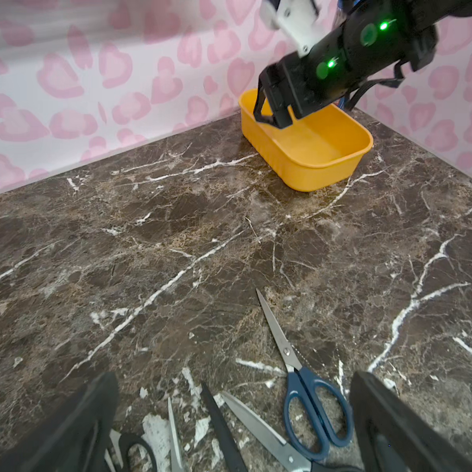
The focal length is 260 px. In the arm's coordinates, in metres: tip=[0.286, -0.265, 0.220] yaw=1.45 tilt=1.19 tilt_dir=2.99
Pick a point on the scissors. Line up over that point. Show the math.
Scissors: at (305, 382)
Where the gripper would land: (219, 444)
Error right in the image ≈ 0.088 m
Error up in the image ≈ 0.048 m
Image right, in the arm's axes = (cos(yaw), sin(yaw)) = (cos(1.45), sin(1.45)) = (0.121, 0.993)
Image up, in the arm's axes = (-sin(yaw), cos(yaw)) = (-0.993, 0.121)
Move = error right × image right + error up × image up = 0.088 × (0.121, 0.993) + 0.048 × (-0.993, 0.121) = (-0.037, 0.093) m
Target = tip + move = (0.286, -0.265) + (-0.037, 0.093) = (0.249, -0.172) m
Distance to move = √((-0.037)² + 0.093²) = 0.100 m
Lined up to begin with (within 0.02 m)? 0.100 ≥ 0.02, so no
